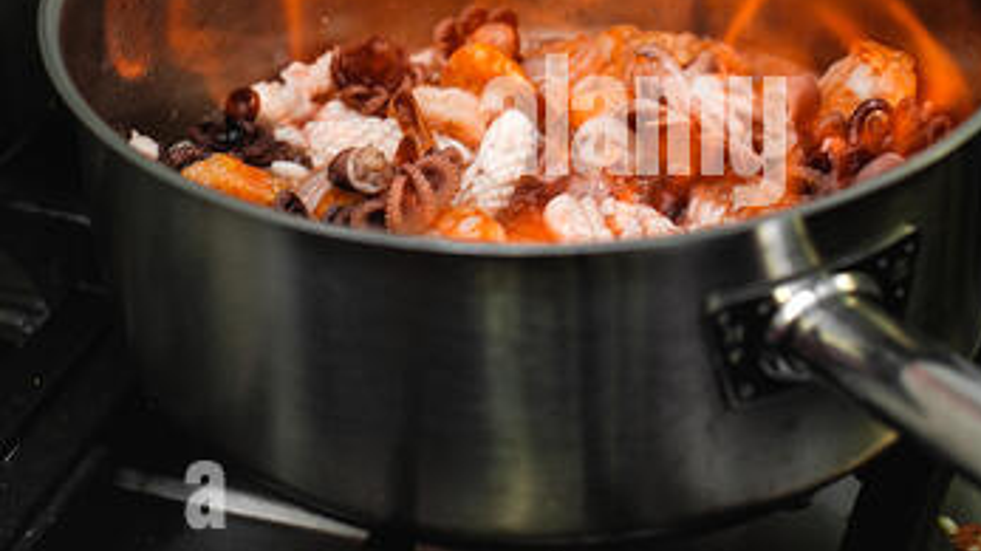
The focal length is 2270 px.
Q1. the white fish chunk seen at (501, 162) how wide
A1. From the image, the width of the white fish chunk seen at (501, 162) is estimated at 17 mm.

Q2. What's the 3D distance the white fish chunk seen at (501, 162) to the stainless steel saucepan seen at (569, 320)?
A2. distance from the white fish chunk seen at (501, 162) to the stainless steel saucepan seen at (569, 320) is roughly 163 mm

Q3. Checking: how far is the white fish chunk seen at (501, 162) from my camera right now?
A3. The white fish chunk seen at (501, 162) is at a depth of 662 mm.

